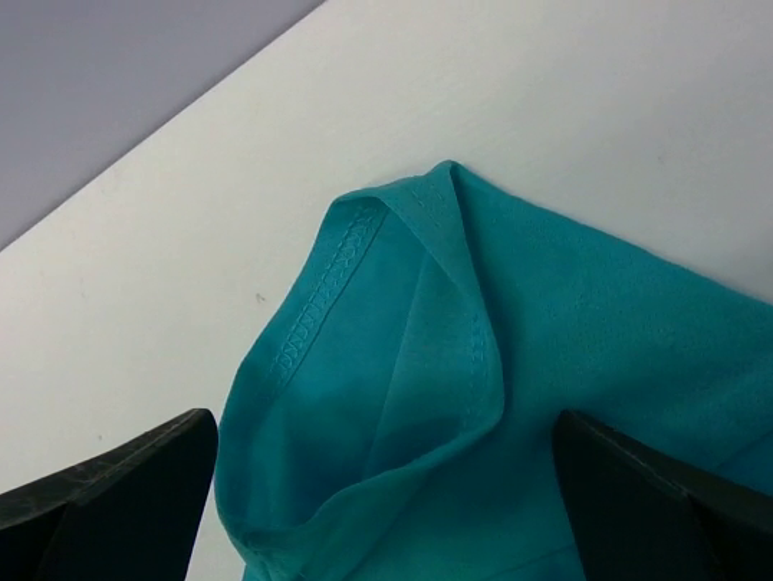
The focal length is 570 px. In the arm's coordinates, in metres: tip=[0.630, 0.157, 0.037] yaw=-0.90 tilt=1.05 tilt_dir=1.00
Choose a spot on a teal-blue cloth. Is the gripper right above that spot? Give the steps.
Teal-blue cloth: pixel (453, 312)
Spot straight below the gripper: (400, 413)
Error right in the image ≈ 0.016 m
Error up in the image ≈ 0.028 m
Image right, in the arm's axes = (cos(yaw), sin(yaw)) = (cos(-0.90), sin(-0.90)) = (0.622, -0.783)
Image up, in the arm's axes = (-sin(yaw), cos(yaw)) = (0.783, 0.622)
Move = error right · image right + error up · image up = 0.016 · (0.622, -0.783) + 0.028 · (0.783, 0.622) = (0.032, 0.005) m
Target = tip + move = (0.630, 0.157) + (0.032, 0.005) = (0.662, 0.162) m
Distance to move = √(0.032² + 0.005²) = 0.032 m
Lined up (within 0.02 m)? 0.032 ≥ 0.02, so no
